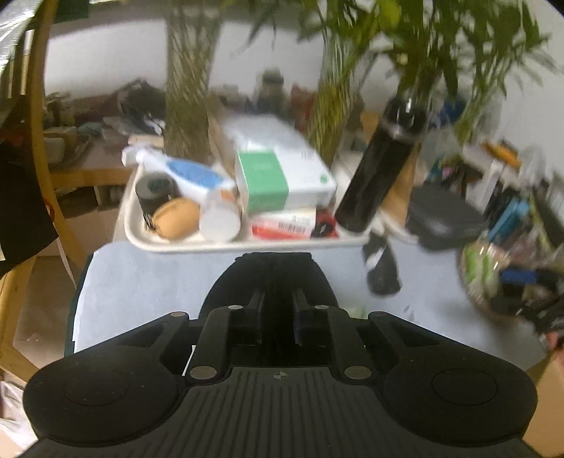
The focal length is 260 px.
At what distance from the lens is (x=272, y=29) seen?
0.701 metres

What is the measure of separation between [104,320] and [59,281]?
70.0 centimetres

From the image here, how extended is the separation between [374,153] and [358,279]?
0.617 ft

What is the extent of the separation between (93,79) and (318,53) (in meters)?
0.837

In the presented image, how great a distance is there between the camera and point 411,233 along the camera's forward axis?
0.463 m

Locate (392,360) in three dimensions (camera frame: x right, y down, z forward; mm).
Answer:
(34, 38, 67)

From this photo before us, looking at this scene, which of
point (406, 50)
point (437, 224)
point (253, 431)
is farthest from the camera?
point (437, 224)

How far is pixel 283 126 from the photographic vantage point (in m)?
0.481

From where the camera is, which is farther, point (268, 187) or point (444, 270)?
point (444, 270)

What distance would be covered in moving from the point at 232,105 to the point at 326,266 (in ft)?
1.840

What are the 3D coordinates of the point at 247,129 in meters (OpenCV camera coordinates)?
(-0.058, -0.191, 0.444)

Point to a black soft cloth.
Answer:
(271, 278)

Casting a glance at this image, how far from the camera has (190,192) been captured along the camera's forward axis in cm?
37.1

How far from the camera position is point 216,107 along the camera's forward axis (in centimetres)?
44.0

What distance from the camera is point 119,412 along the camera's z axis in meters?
0.039

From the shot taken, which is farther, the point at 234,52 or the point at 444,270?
the point at 234,52

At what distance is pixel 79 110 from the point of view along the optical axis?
62.3 cm

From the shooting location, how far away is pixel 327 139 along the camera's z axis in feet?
1.510
